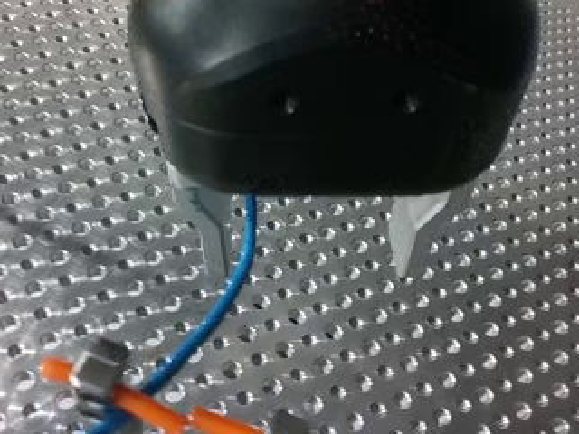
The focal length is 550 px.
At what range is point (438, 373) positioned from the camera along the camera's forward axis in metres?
0.28

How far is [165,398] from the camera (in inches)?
9.45

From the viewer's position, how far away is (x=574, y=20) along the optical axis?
0.57 meters

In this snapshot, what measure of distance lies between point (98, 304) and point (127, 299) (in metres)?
0.01

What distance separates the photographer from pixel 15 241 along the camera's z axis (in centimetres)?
27.1

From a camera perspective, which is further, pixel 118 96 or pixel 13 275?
pixel 118 96

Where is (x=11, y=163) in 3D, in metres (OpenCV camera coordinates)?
(-0.152, -0.029, 0.298)

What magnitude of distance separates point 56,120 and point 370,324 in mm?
216

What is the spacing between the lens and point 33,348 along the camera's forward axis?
240mm

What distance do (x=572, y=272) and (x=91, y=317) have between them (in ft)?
0.93

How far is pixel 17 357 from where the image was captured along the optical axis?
9.27 inches

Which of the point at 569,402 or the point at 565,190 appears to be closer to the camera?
the point at 569,402

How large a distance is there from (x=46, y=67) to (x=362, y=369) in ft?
0.89

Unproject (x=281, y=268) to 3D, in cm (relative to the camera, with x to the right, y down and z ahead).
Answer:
(-0.4, 2.8, 29.7)

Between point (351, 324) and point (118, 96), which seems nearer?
point (351, 324)

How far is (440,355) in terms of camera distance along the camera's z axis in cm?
28.7

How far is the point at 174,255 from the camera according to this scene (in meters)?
0.29

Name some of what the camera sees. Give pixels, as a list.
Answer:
- blue cable [241,263]
